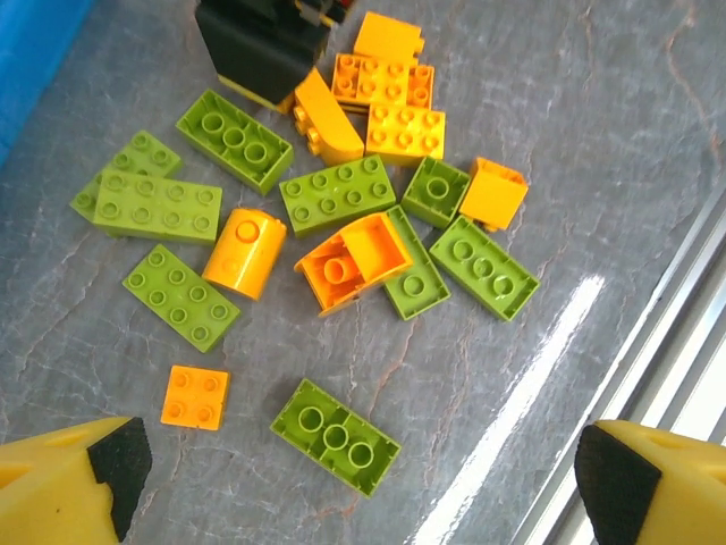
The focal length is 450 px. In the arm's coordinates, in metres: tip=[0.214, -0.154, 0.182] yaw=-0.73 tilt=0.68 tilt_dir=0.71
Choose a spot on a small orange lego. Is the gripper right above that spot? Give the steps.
Small orange lego: at (195, 397)
Spot straight below the gripper: (338, 401)
Gap right in the picture ≈ -0.078 m
Gap up in the picture ≈ 0.002 m
Picture right, in the arm's axes = (cos(yaw), sin(yaw)) = (cos(-0.73), sin(-0.73)) = (0.745, -0.667)
Picture up, in the arm's axes = (-sin(yaw), cos(yaw)) = (0.667, 0.745)
Move = gap right × picture right + gap up × picture up = -0.078 × (0.745, -0.667) + 0.002 × (0.667, 0.745) = (-0.057, 0.054) m
Target = tip + move = (0.214, -0.154) + (-0.057, 0.054) = (0.157, -0.100) m
Distance to move = √((-0.057)² + 0.054²) = 0.079 m
Lined up (within 0.02 m)? 0.079 ≥ 0.02, so no
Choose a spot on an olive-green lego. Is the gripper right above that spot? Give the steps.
Olive-green lego: at (241, 144)
Spot straight below the gripper: (338, 401)
Gap right in the picture ≈ -0.056 m
Gap up in the picture ≈ 0.147 m
Picture right, in the arm's axes = (cos(yaw), sin(yaw)) = (cos(-0.73), sin(-0.73)) = (0.745, -0.667)
Picture up, in the arm's axes = (-sin(yaw), cos(yaw)) = (0.667, 0.745)
Move = gap right × picture right + gap up × picture up = -0.056 × (0.745, -0.667) + 0.147 × (0.667, 0.745) = (0.056, 0.147) m
Target = tip + move = (0.214, -0.154) + (0.056, 0.147) = (0.270, -0.007) m
Distance to move = √(0.056² + 0.147²) = 0.157 m
Lined up (within 0.02 m)? 0.157 ≥ 0.02, so no
